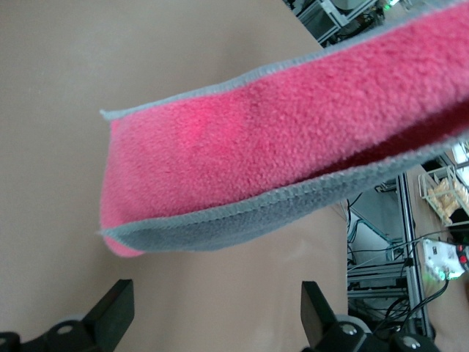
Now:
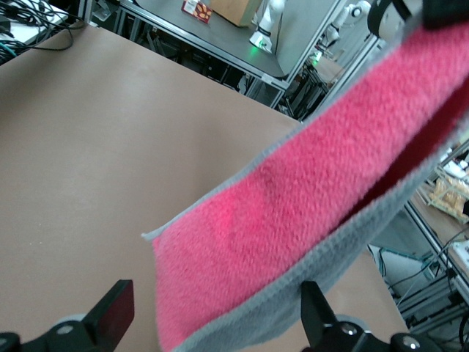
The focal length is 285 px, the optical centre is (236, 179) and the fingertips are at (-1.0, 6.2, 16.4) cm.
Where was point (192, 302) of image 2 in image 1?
[138, 198]
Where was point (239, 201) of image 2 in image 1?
[215, 114]
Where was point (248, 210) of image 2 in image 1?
[222, 129]
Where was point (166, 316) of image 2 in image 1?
[110, 202]
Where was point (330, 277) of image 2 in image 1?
[276, 223]
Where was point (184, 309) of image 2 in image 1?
[129, 202]
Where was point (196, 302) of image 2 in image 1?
[142, 200]
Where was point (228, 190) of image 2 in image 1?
[207, 98]
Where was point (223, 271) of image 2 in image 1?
[177, 181]
